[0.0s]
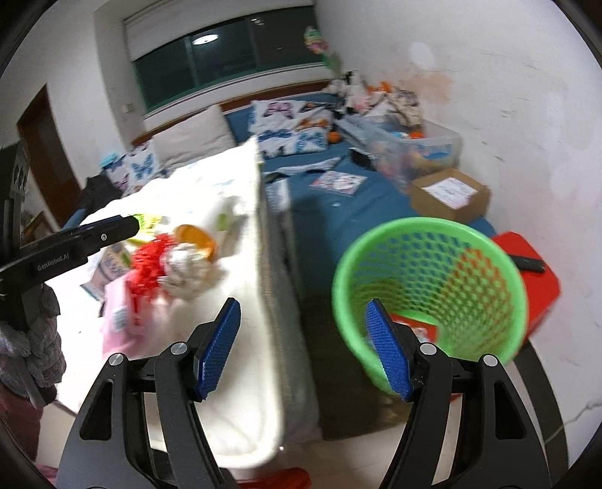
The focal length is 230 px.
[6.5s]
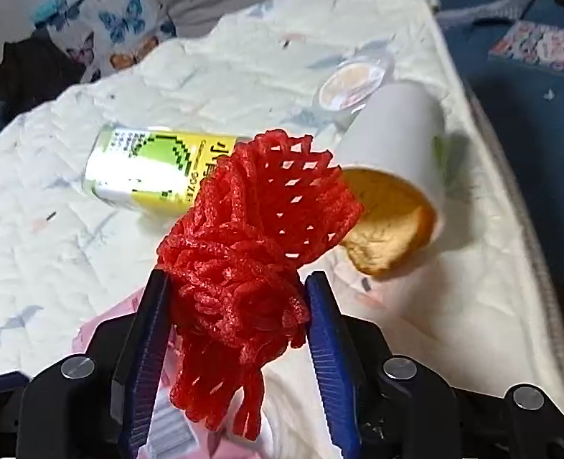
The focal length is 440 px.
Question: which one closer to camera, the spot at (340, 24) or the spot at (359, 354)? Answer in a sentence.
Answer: From the camera's viewpoint, the closer of the spot at (340, 24) and the spot at (359, 354) is the spot at (359, 354).

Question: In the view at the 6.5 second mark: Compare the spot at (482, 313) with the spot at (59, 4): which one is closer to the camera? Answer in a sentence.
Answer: Weighing the spot at (482, 313) against the spot at (59, 4) for camera distance, the nearer is the spot at (482, 313).

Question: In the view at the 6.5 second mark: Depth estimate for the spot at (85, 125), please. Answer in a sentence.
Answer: Relative to the camera, the spot at (85, 125) sits at a depth of 0.554m.

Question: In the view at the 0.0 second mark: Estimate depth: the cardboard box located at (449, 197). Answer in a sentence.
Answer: From the look of it, the cardboard box located at (449, 197) is 0.713m from the camera.

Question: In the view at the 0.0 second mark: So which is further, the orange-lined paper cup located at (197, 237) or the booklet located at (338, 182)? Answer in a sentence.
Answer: Comparing the booklet located at (338, 182) and the orange-lined paper cup located at (197, 237), the more distant object is the booklet.

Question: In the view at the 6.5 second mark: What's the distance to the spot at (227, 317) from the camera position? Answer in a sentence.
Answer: The spot at (227, 317) lies at roughly 0.110m from the camera.

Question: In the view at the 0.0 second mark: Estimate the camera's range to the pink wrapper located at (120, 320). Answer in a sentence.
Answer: From where the picture was taken, the pink wrapper located at (120, 320) is about 0.190m away.

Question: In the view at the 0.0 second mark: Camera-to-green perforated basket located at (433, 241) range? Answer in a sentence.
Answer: The z-distance from the camera to the green perforated basket located at (433, 241) is 0.346m.

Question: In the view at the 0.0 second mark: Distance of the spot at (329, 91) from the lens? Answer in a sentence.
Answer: The photo places the spot at (329, 91) at a depth of 1.478m.

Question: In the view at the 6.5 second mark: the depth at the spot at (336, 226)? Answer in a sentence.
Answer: Along the camera's viewing axis, the spot at (336, 226) is 0.144m out.

